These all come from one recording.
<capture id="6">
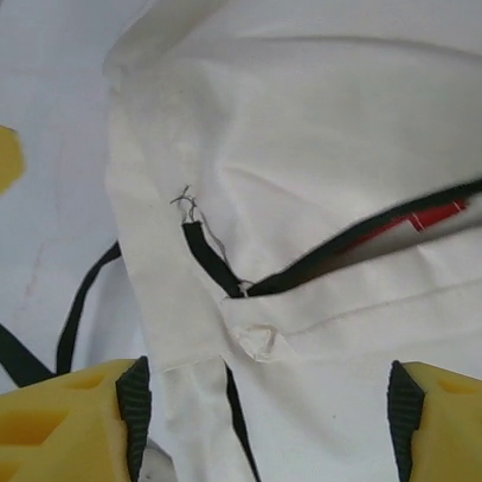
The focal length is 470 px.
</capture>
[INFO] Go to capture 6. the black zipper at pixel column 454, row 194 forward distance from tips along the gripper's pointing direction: 9.7 centimetres
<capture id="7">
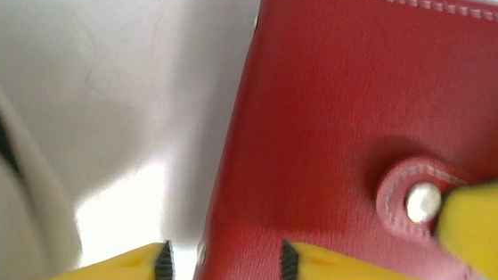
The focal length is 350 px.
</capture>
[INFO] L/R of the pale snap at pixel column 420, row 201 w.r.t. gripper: right
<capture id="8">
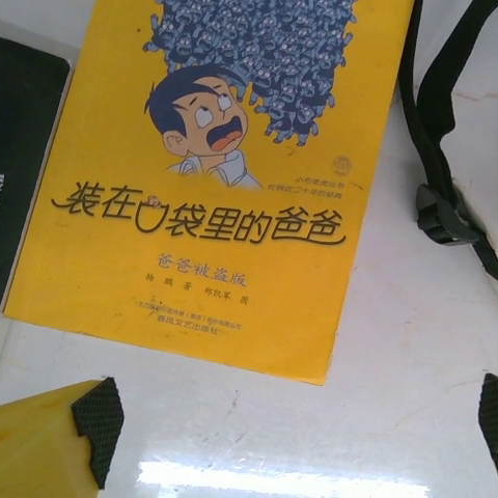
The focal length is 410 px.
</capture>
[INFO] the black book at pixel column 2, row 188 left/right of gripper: left
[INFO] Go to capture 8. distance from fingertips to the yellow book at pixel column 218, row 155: 12.6 centimetres
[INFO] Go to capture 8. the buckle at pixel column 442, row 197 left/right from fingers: right: 6.9 centimetres
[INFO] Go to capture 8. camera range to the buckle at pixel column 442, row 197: 19.3 centimetres
